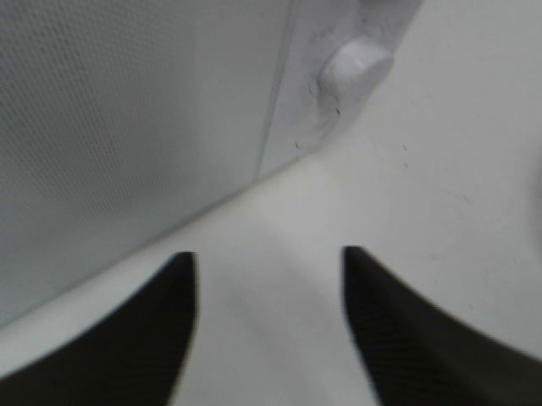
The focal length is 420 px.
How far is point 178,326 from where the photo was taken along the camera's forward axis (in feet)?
0.336

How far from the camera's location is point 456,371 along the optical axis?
0.207ft

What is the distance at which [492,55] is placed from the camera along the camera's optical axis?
415 millimetres

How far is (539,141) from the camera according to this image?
1.205 feet

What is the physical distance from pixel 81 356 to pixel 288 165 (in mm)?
249

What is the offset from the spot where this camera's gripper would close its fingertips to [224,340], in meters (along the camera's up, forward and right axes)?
(-0.066, 0.141, -0.028)

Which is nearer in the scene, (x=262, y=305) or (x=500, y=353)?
(x=500, y=353)

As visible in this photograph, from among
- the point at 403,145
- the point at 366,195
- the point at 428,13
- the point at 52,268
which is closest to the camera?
the point at 52,268

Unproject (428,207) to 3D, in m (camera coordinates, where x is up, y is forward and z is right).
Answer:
(-0.018, 0.322, 0.122)

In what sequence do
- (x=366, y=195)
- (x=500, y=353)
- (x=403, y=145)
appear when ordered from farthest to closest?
(x=403, y=145) → (x=366, y=195) → (x=500, y=353)

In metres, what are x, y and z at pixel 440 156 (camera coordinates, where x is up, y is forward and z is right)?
(0.023, 0.347, 0.142)

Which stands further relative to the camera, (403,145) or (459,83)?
(459,83)

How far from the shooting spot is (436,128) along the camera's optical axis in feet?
1.185

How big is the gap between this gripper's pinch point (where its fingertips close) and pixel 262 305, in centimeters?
15.9

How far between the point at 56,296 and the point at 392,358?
0.229 m

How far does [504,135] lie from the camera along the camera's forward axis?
1.200ft

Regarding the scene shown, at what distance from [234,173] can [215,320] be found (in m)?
0.094

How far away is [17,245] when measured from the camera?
181 millimetres

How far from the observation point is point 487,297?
29.1cm

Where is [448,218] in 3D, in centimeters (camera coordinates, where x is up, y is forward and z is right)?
(-2.6, 31.9, 13.6)

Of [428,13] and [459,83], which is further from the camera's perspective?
[428,13]

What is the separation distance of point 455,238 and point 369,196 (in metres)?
0.068

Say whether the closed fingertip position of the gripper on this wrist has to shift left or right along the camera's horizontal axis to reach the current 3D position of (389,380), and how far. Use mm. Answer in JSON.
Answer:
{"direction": "right", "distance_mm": 24}

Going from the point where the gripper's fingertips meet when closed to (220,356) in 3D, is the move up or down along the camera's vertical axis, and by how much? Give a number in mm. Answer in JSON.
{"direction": "down", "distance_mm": 74}

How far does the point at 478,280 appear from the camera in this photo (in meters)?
0.297

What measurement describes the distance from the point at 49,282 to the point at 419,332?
0.213 meters

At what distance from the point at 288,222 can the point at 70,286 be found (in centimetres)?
14.9
